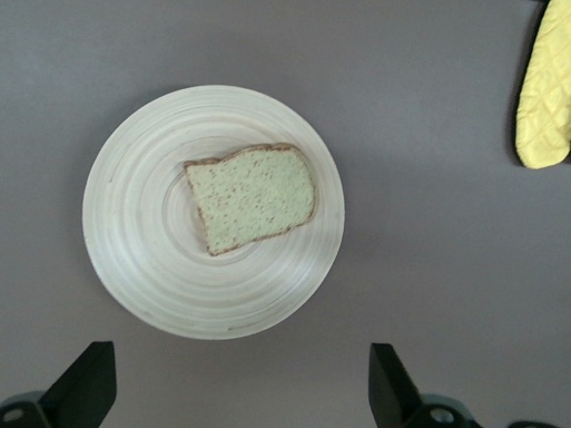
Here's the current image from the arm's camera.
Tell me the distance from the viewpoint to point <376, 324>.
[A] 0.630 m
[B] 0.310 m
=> A
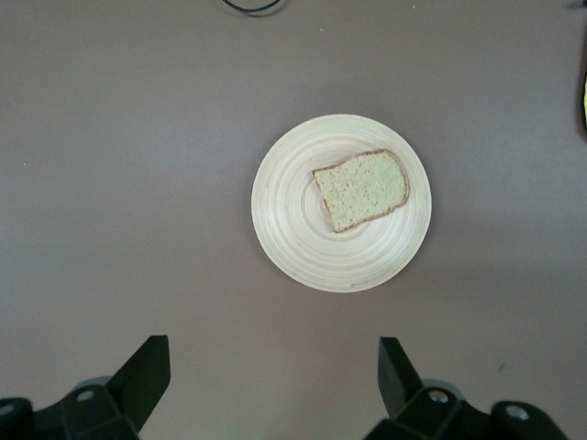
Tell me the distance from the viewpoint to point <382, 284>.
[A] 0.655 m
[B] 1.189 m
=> A
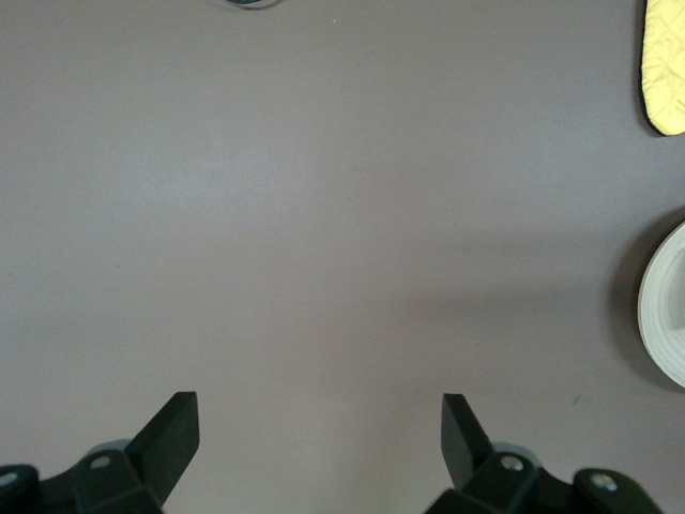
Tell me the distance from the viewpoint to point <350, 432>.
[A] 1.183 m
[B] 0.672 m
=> B
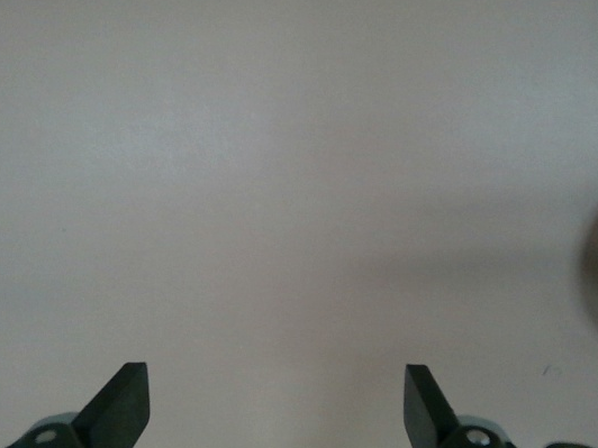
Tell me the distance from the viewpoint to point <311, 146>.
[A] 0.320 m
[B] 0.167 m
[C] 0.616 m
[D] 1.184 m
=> C
